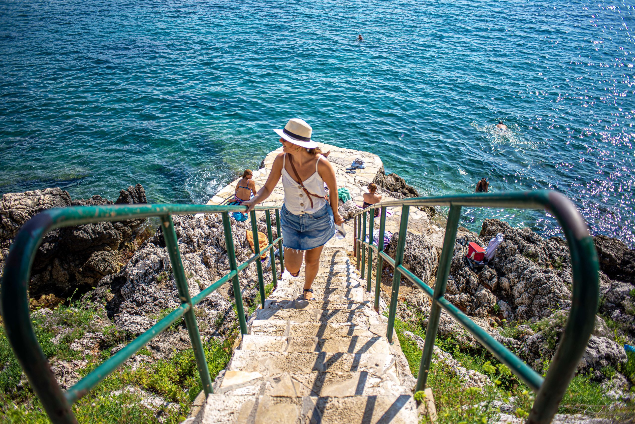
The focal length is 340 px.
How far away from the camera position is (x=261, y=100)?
17938 millimetres

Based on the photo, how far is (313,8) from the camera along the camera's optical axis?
115ft

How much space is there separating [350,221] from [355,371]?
20.3ft

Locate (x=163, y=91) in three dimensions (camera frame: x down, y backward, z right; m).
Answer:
(-6.47, -18.33, -8.32)

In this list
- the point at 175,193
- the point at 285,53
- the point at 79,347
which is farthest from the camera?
the point at 285,53

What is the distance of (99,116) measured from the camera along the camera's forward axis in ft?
52.2

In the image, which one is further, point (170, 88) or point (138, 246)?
point (170, 88)

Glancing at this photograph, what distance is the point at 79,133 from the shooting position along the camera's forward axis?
14.6 metres

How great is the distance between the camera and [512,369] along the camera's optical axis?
123 centimetres

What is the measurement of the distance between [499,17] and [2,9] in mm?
49000

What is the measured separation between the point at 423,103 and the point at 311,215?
16560 mm

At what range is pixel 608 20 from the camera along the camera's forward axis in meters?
32.0

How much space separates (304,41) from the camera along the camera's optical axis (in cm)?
2603

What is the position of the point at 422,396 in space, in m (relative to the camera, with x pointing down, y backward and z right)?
(1.04, -1.93, 0.60)

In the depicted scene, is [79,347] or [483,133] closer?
[79,347]

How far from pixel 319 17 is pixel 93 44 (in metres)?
18.9

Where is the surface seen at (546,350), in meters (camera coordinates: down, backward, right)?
(1.70, -4.18, 2.81)

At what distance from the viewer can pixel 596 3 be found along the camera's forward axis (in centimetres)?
3816

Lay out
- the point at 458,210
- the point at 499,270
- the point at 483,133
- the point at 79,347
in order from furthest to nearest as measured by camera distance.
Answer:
the point at 483,133 → the point at 499,270 → the point at 79,347 → the point at 458,210

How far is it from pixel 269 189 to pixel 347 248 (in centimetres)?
412

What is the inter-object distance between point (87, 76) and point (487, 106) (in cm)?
2236

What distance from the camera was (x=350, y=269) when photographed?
556 cm

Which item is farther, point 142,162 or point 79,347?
point 142,162
